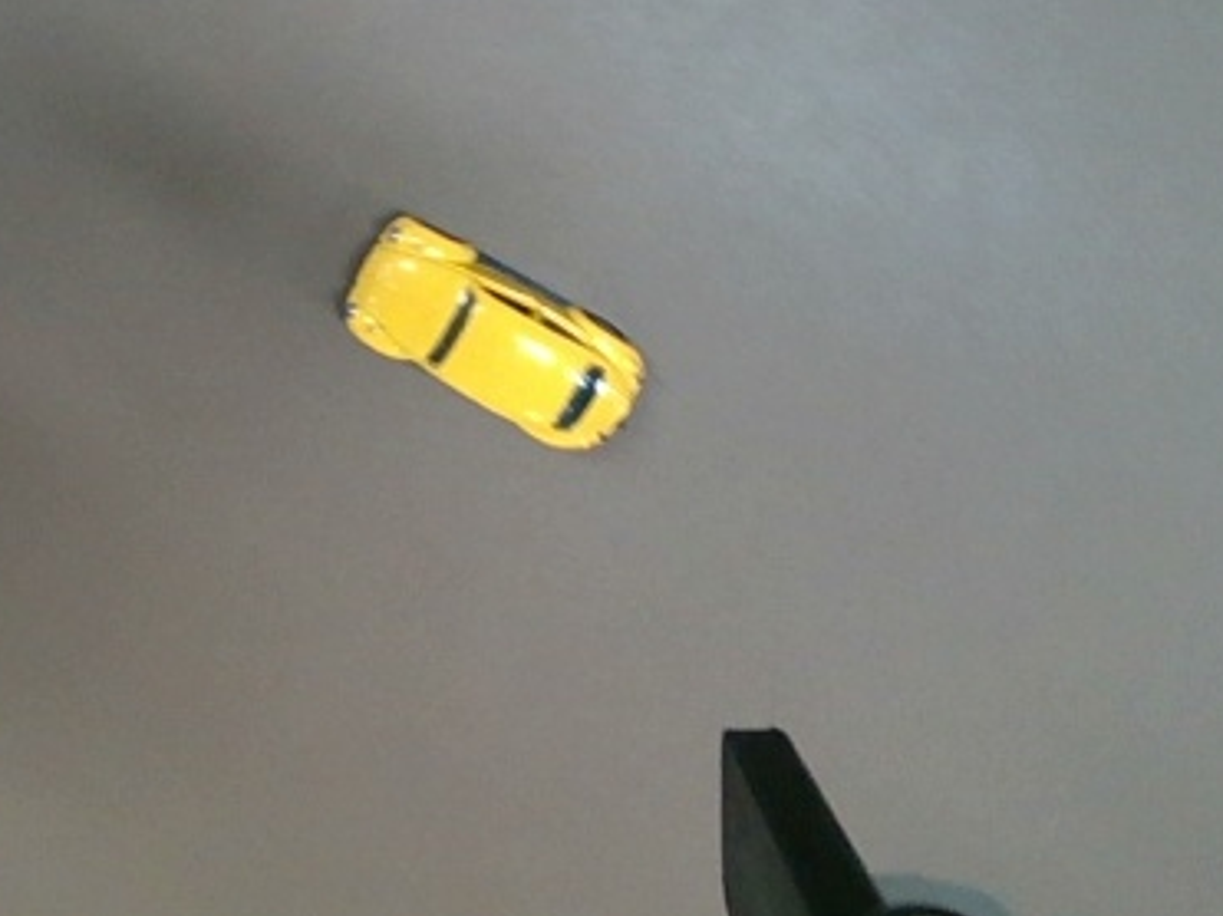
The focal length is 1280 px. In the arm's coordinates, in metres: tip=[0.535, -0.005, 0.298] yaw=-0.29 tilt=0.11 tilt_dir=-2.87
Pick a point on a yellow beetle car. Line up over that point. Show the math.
Yellow beetle car: pixel (436, 304)
Spot straight below the gripper: (464, 331)
Error right in the picture ≈ -0.009 m
Error up in the picture ≈ 0.009 m
Picture right, in the arm's axes = (cos(yaw), sin(yaw)) = (cos(-0.29), sin(-0.29)) = (0.958, -0.286)
Picture up, in the arm's axes = (-sin(yaw), cos(yaw)) = (0.286, 0.958)
Move = error right × picture right + error up × picture up = -0.009 × (0.958, -0.286) + 0.009 × (0.286, 0.958) = (-0.006, 0.011) m
Goal = tip + move = (0.535, -0.005) + (-0.006, 0.011) = (0.529, 0.006) m
Length of the move = √((-0.006)² + 0.011²) = 0.013 m
Lined up to begin with (within 0.02 m)? 0.013 < 0.02, so yes
